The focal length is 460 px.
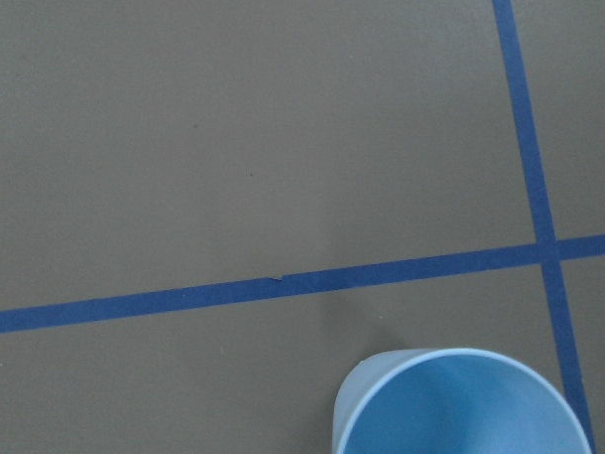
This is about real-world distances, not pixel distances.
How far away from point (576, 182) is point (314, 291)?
14.4 centimetres

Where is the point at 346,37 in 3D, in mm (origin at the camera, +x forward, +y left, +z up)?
(237, -23, 98)

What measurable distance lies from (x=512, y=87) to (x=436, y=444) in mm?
180

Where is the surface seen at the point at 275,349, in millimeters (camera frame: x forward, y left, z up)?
(218, 13, -58)

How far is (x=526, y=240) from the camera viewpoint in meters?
0.229

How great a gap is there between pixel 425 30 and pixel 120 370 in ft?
0.743

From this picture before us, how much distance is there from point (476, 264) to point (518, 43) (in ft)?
0.390

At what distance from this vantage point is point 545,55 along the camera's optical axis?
241 mm

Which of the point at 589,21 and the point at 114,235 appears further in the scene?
the point at 589,21

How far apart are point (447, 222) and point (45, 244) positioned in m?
0.195

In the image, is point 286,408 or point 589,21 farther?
point 589,21

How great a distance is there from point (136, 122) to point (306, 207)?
94 mm

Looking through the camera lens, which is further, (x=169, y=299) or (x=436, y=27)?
(x=436, y=27)

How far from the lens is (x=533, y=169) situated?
0.234 metres

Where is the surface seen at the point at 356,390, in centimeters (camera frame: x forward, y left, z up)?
(17.9, -2.1, -6.3)

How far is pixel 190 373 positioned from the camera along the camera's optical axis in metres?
0.216

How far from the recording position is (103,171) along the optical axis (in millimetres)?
224

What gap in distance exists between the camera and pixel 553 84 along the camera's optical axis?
239 millimetres

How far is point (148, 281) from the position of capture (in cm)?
21.9

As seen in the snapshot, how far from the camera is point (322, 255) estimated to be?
0.224 meters

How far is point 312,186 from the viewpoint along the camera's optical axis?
0.747 ft
